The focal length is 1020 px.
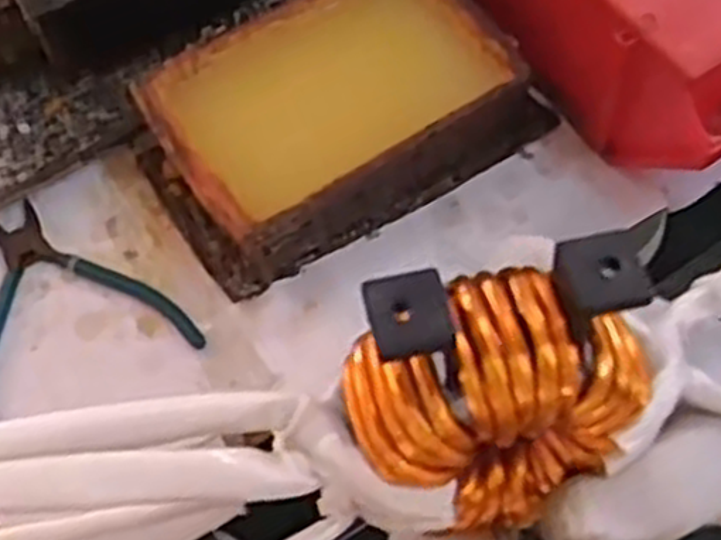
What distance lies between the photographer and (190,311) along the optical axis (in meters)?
0.61

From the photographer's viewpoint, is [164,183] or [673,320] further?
[164,183]

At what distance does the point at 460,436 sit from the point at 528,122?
0.44 metres

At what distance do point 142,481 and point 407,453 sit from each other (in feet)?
0.22

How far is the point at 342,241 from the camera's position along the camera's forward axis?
0.62m

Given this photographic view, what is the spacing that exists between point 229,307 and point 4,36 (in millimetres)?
220

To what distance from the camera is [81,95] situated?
0.67 metres

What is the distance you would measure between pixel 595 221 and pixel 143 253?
0.27 m

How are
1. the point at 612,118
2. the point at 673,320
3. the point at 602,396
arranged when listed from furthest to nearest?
the point at 612,118 > the point at 673,320 > the point at 602,396

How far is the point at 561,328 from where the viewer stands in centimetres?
23.4

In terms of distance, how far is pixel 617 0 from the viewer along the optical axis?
1.791 feet

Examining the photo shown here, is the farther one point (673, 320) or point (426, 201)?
point (426, 201)

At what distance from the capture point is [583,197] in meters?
0.62

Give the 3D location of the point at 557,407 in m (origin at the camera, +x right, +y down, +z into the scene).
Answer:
(0.046, 0.031, 0.236)

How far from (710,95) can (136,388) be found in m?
0.35

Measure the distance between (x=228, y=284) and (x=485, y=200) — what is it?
6.38 inches

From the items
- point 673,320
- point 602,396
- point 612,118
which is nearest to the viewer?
point 602,396

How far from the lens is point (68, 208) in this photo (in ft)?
2.09

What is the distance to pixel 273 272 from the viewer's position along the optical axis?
0.59 metres

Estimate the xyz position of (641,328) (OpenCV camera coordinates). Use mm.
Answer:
(76, 16, 274)

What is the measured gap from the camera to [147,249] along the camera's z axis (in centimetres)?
62.3

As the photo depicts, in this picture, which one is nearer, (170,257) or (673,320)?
(673,320)

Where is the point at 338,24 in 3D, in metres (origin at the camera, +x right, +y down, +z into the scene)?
(-0.013, -0.148, 0.609)
